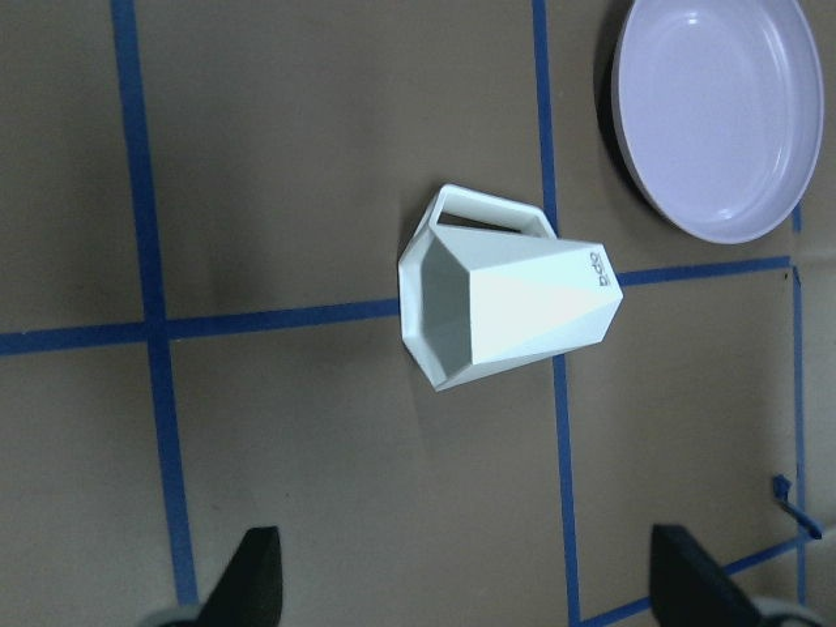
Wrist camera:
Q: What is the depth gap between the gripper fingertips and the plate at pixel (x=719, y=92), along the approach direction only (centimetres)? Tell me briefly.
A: The plate: 30.9 centimeters.
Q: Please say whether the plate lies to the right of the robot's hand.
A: yep
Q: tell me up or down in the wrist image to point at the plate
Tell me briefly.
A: In the picture, up.
